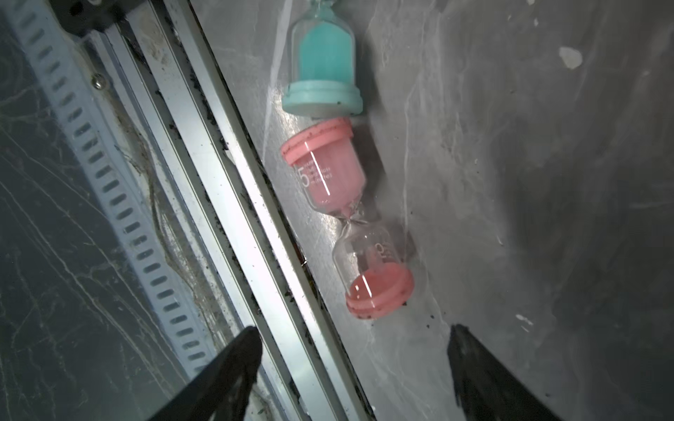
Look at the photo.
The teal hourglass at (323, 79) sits 10.8 cm from the gripper's fingertips.
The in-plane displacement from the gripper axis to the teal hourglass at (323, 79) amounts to 1.2 cm to the left and 8.8 cm up.
